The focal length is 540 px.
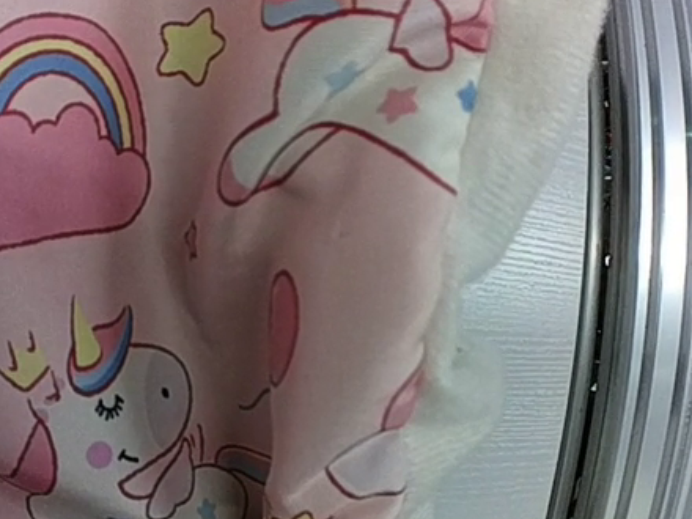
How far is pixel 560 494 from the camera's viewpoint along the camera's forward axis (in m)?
0.271

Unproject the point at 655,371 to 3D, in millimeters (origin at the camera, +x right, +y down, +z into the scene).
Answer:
(179, 63, 269)

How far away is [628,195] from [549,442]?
0.145m

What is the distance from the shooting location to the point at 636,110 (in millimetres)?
276

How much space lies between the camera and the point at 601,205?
0.278m

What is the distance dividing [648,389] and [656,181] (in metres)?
0.119

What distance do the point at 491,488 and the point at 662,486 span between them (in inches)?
4.66

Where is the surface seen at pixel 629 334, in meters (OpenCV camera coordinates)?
(0.160, 0.041, 0.271)

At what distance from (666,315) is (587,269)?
0.058m

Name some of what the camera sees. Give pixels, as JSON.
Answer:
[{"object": "cover", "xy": [310, 387]}]

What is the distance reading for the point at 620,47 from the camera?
280 millimetres

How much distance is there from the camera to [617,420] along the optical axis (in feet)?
0.882

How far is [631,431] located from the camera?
0.267 m

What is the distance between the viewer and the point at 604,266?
10.93 inches

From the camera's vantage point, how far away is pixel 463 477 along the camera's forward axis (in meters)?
0.260
